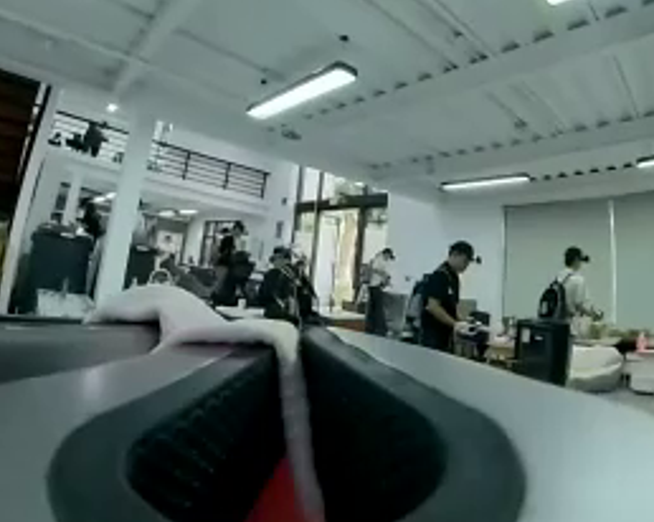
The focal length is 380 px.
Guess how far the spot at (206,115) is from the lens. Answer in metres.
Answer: 3.78
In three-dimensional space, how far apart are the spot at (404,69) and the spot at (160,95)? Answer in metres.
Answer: 2.51
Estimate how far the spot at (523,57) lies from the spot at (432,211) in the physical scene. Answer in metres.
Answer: 3.64
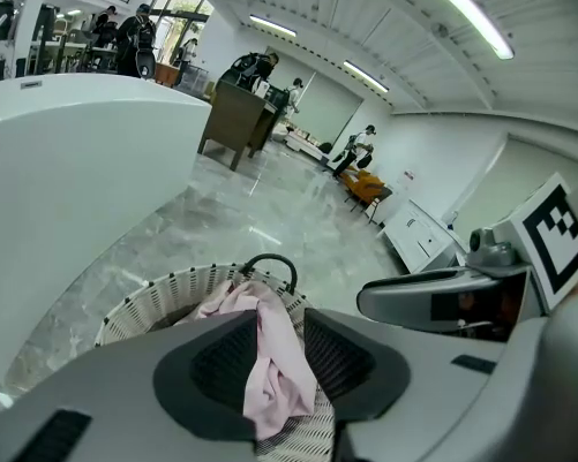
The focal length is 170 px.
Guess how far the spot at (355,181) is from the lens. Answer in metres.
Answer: 3.68
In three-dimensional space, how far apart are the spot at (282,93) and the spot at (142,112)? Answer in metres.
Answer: 2.46
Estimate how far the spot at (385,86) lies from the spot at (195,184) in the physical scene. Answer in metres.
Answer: 4.43
